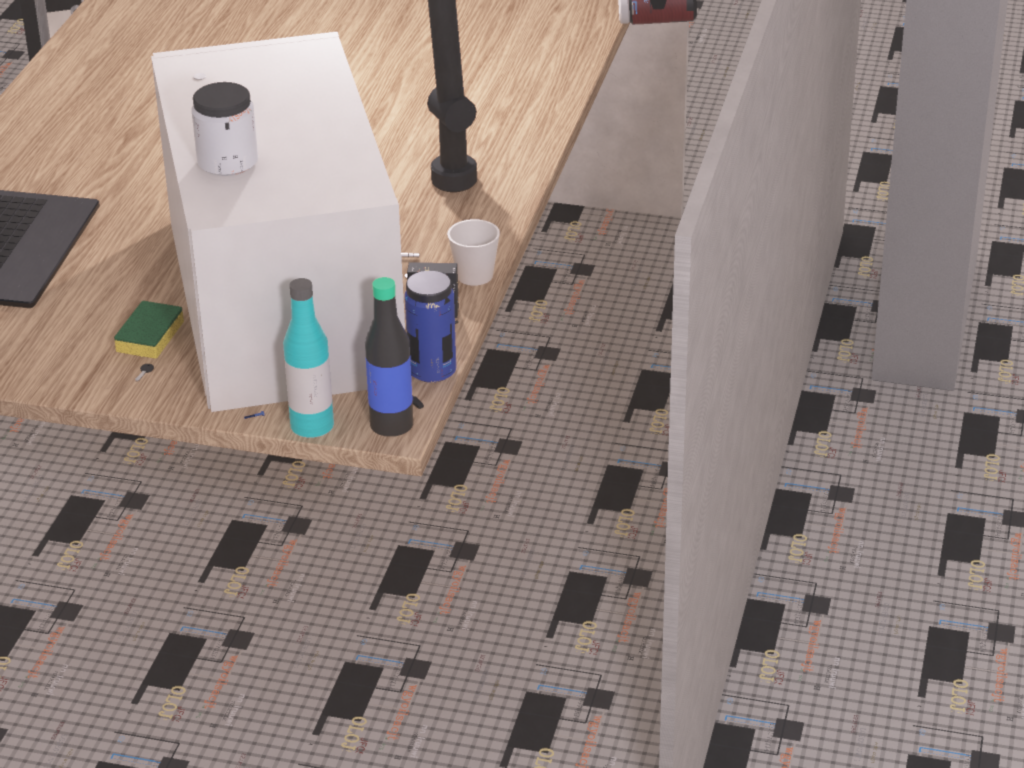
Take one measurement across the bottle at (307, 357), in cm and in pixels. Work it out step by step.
Real size ≈ 5.9 cm
Opposite edges: (284, 359), (328, 356)
Size in the image = √((328 - 284)² + (359 - 356)²) = 44 px
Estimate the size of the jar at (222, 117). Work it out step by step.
Real size ≈ 12.7 cm
Opposite edges: (219, 82), (229, 175)
Size in the image = √((229 - 219)² + (175 - 82)²) = 94 px
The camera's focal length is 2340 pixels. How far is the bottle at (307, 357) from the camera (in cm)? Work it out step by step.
Distance = focal length × real size / size in the image = 2340 × 5.9 / 44 = 313.8 cm
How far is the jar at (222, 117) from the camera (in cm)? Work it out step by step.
Distance = focal length × real size / size in the image = 2340 × 12.7 / 94 = 316.1 cm
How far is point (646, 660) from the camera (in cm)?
394.9
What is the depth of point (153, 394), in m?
3.283
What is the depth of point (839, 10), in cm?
429.4
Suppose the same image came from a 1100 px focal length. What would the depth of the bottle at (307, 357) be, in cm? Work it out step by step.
Distance = focal length × real size / size in the image = 1100 × 5.9 / 44 = 147.5 cm
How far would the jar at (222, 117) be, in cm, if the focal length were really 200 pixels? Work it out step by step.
Distance = focal length × real size / size in the image = 200 × 12.7 / 94 = 27.0 cm
